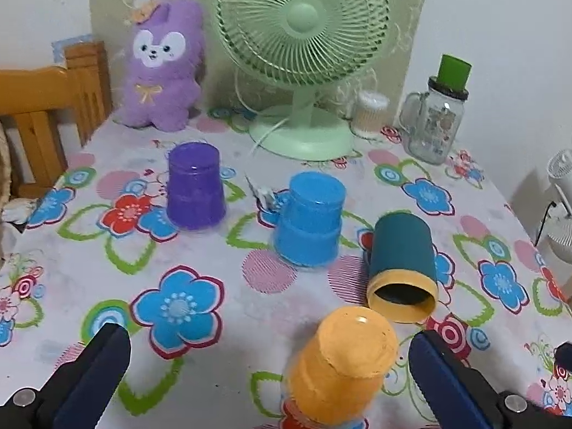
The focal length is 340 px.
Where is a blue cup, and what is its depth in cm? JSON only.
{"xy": [310, 216], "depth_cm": 29.8}
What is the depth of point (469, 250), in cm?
37.8
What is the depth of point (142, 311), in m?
0.28
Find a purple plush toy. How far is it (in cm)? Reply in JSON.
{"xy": [160, 88], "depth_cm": 47.7}
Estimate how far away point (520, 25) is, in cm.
45.3
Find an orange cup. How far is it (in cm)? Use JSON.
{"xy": [338, 373], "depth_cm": 17.9}
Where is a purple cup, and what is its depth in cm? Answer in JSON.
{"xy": [194, 190], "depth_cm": 32.7}
